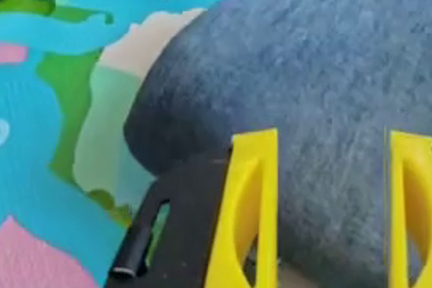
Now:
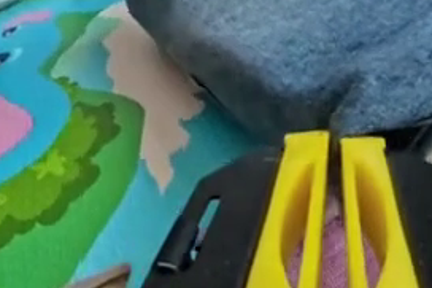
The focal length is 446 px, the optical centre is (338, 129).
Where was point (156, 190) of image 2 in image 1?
out of view
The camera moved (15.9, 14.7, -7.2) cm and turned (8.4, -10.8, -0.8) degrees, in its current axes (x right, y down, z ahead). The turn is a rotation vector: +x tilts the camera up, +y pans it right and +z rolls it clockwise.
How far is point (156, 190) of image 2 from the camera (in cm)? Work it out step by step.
In image 1: out of view, so can't triangulate
Depth by eye ≈ 27.7 cm
